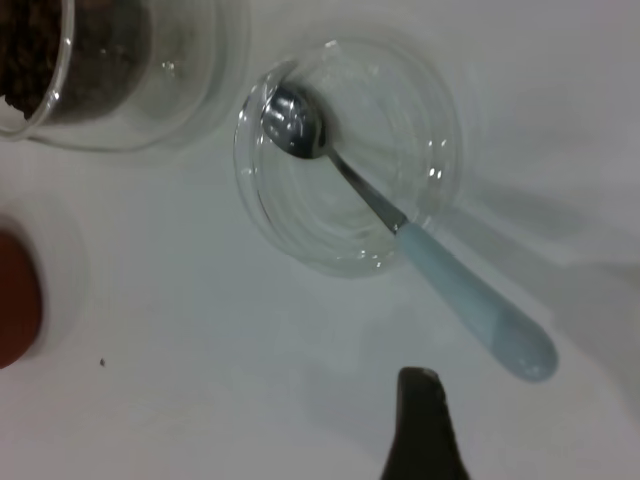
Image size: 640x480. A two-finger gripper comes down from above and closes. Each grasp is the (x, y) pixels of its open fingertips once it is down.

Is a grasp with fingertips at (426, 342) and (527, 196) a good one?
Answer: Yes

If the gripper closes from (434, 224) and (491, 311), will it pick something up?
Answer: No

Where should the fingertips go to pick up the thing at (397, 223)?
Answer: [[439, 308], [487, 223]]

